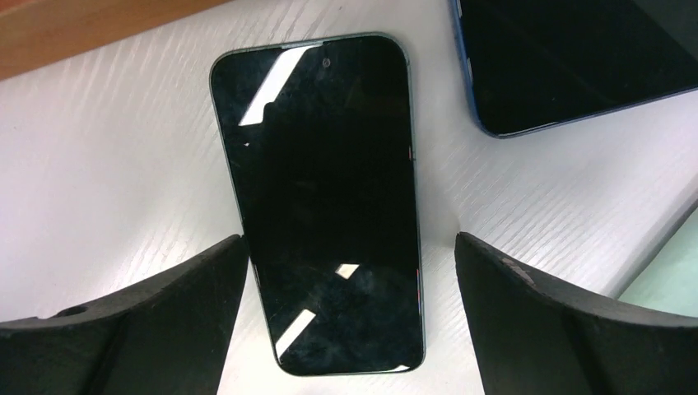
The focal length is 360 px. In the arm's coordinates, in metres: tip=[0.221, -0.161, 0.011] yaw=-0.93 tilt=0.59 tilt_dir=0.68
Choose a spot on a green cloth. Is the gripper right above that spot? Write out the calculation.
Green cloth: at (663, 291)
Going straight down, the gripper lands at: (349, 243)
Offset right in the image ≈ 0.127 m
Offset up in the image ≈ -0.017 m
Image right, in the arm's axes = (cos(yaw), sin(yaw)) = (cos(-0.93), sin(-0.93)) = (0.598, -0.802)
Image up, in the arm's axes = (-sin(yaw), cos(yaw)) = (0.802, 0.598)
Move = offset right × image right + offset up × image up = 0.127 × (0.598, -0.802) + (-0.017) × (0.802, 0.598) = (0.062, -0.112) m
Target = tip + move = (0.221, -0.161) + (0.062, -0.112) = (0.283, -0.273) m
Length of the move = √(0.062² + (-0.112)²) = 0.128 m
Lined up (within 0.02 m)? 0.128 ≥ 0.02, so no
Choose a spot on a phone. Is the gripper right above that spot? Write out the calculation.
Phone: at (311, 98)
Going straight down, the gripper lands at: (349, 243)
Offset right in the image ≈ -0.014 m
Offset up in the image ≈ 0.059 m
Image right, in the arm's axes = (cos(yaw), sin(yaw)) = (cos(-0.93), sin(-0.93)) = (0.598, -0.802)
Image up, in the arm's axes = (-sin(yaw), cos(yaw)) = (0.802, 0.598)
Move = offset right × image right + offset up × image up = -0.014 × (0.598, -0.802) + 0.059 × (0.802, 0.598) = (0.039, 0.047) m
Target = tip + move = (0.221, -0.161) + (0.039, 0.047) = (0.260, -0.114) m
Length of the move = √(0.039² + 0.047²) = 0.061 m
Lined up (within 0.02 m)? 0.061 ≥ 0.02, so no
